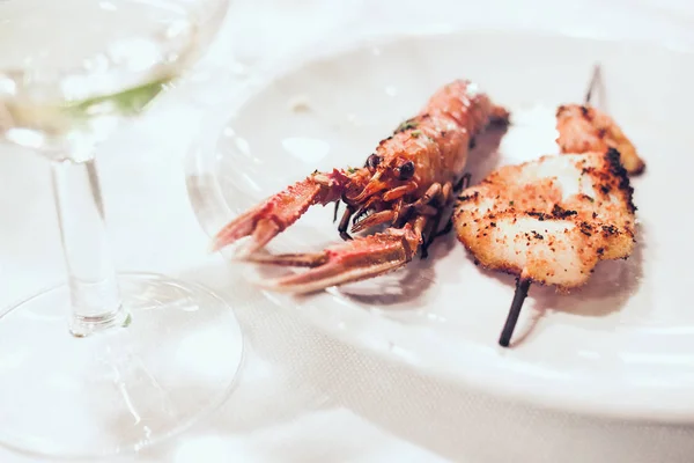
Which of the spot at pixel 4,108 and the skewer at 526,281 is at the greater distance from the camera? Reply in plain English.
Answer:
Comparing how far the spot at pixel 4,108 and the skewer at 526,281 are from the camera, the farther is the skewer at 526,281.
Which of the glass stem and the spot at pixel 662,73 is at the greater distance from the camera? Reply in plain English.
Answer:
Comparing how far the glass stem and the spot at pixel 662,73 are from the camera, the farther is the spot at pixel 662,73.
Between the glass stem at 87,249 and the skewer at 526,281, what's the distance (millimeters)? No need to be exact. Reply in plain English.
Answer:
A straight line from the glass stem at 87,249 to the skewer at 526,281 would be 142 mm long.
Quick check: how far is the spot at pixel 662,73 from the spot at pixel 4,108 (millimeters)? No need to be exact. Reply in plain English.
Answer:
The real-world distance between the spot at pixel 662,73 and the spot at pixel 4,108 is approximately 299 mm.
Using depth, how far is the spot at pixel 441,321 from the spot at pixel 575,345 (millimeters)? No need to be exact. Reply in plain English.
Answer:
The straight-line distance between the spot at pixel 441,321 and the spot at pixel 575,345 is 43 mm.
